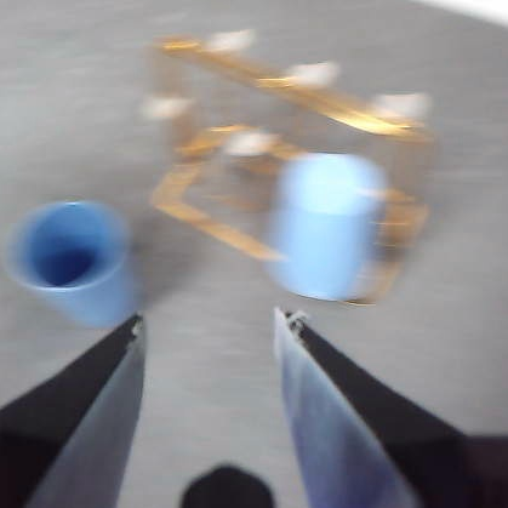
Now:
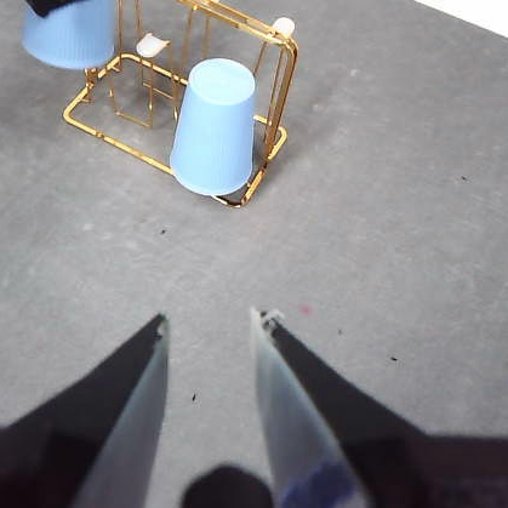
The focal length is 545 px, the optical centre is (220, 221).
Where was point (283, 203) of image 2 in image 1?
[412, 298]
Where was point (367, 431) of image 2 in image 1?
on the gripper
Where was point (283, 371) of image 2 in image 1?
on the gripper
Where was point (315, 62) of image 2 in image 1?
[445, 119]
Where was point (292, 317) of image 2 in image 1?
hidden
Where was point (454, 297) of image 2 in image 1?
out of view
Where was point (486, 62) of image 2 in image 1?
out of view
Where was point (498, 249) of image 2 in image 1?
out of view
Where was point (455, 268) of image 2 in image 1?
out of view
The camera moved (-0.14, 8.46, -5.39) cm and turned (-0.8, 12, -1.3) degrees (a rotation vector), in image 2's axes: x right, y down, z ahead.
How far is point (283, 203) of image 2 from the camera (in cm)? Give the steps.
Same point in image 1: (412, 298)
Lens distortion: small
With the camera's turn undone = (412, 298) rotated by (0.8, -12, 1.3) degrees = (289, 290)
Shift in y = 290 - 203 = 87 px
Pixels from centre = 290 - 221 = 69 px
Depth = (focal length * move down - pixels from centre * move ahead) / shift = (545 * 8.46 - 69 * (-5.39)) / 87 = (4610.7 - (-371.91)) / 87 = 4982.61 / 87 = 57.3 cm
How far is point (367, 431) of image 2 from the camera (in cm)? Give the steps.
Same point in image 1: it moves with the camera, so can't triangulate
Depth ≈ 8.1 cm
